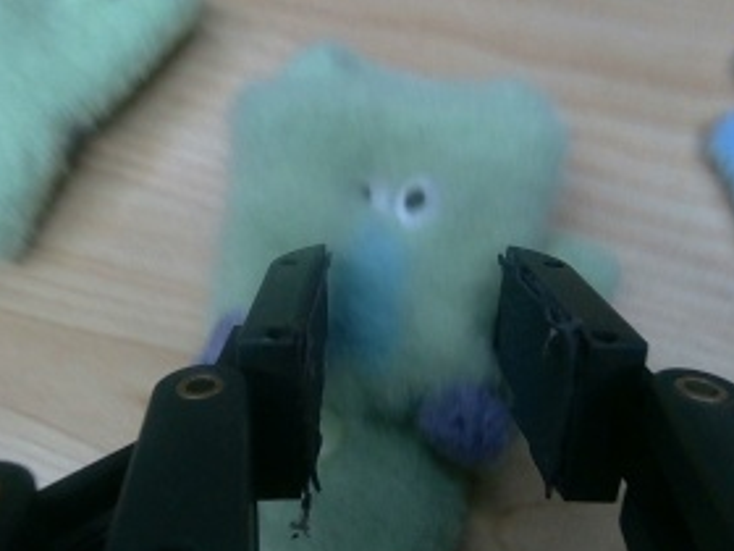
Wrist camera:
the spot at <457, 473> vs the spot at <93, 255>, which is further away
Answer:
The spot at <93, 255>
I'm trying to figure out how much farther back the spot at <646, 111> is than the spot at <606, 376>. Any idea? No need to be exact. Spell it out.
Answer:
Three inches
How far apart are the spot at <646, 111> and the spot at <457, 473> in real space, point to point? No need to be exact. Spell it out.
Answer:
Four inches
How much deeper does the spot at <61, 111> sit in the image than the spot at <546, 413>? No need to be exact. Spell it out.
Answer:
Two inches
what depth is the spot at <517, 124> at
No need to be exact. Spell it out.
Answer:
Four inches
